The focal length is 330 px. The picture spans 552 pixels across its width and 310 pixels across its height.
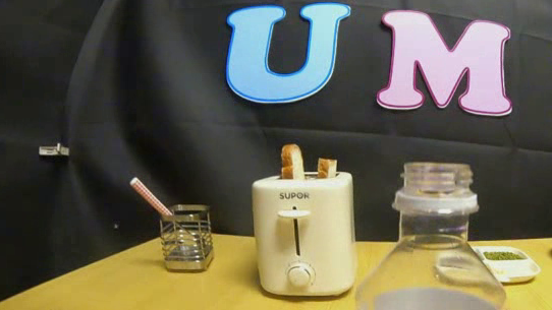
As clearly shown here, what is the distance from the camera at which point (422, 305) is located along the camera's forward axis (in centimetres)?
9.3

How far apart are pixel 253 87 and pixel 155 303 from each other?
56.4 cm

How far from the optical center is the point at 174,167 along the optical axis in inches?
31.93

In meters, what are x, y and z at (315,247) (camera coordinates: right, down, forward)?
(0.042, 0.123, 0.377)

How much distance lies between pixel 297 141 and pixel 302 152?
3.1 centimetres

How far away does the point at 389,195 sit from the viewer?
0.712 metres

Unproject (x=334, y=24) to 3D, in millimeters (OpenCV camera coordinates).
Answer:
(112, -364, 759)

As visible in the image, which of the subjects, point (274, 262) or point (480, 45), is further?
point (480, 45)

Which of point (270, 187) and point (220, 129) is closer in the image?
point (270, 187)

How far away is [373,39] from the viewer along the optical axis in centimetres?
74.1

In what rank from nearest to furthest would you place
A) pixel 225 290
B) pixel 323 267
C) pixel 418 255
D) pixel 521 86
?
pixel 418 255 < pixel 323 267 < pixel 225 290 < pixel 521 86

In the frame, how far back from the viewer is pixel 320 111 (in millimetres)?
751

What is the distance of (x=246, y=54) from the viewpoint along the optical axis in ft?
2.604

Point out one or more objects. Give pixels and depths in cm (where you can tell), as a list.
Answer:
- small white square dish (507, 263): 39.2 cm
- white toaster (304, 235): 37.8 cm
- striped straw (150, 196): 48.5 cm
- small wire holder (186, 237)

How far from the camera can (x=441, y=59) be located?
2.311 feet

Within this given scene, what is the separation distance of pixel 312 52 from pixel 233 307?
634 mm

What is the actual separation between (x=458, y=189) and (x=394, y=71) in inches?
27.07

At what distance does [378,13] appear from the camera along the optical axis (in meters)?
0.743
